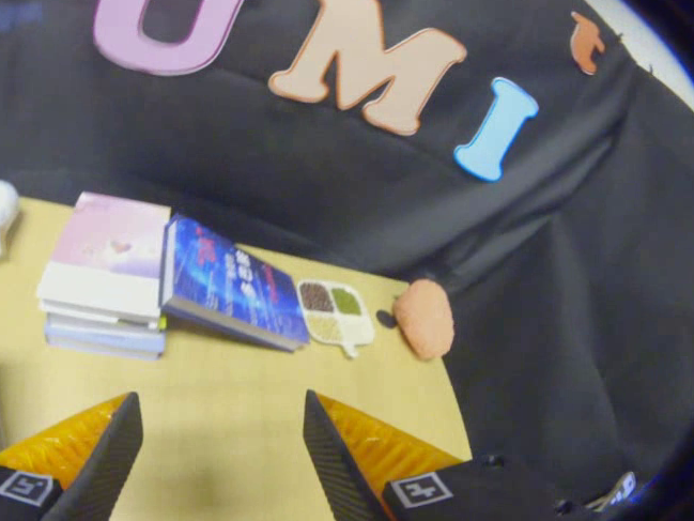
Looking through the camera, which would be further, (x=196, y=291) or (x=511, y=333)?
(x=511, y=333)

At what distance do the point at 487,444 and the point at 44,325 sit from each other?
1.230 meters

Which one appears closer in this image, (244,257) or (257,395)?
(257,395)

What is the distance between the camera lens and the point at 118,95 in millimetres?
524

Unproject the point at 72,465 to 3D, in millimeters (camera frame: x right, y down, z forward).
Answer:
(-74, 71, 62)

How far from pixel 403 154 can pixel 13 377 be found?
0.884m

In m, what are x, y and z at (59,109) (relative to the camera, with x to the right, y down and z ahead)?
(-0.565, -0.388, 0.487)

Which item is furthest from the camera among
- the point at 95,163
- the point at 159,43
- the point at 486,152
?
the point at 486,152

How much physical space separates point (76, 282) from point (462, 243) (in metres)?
0.971

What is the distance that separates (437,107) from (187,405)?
2.719 ft

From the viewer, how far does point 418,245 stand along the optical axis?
0.990 m

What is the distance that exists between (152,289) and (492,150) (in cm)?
86.9

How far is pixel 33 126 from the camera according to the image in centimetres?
48.3

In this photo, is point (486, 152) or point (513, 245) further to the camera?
point (513, 245)

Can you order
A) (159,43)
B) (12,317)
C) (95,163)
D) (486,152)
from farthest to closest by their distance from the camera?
1. (486,152)
2. (95,163)
3. (159,43)
4. (12,317)

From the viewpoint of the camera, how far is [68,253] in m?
0.357

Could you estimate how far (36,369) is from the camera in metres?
0.284

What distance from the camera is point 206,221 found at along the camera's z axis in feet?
2.613

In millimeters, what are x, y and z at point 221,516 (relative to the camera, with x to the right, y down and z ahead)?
(-112, 341, 284)

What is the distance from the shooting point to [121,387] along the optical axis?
0.344 metres

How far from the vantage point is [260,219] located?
82.8 cm

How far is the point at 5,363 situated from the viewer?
25.8cm

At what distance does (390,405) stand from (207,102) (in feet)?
2.461
